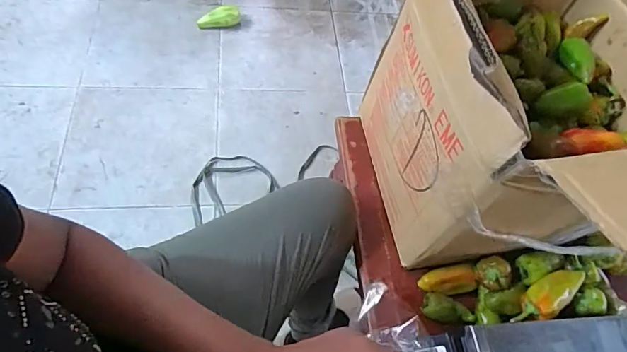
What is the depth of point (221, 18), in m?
1.42
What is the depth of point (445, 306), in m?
0.59
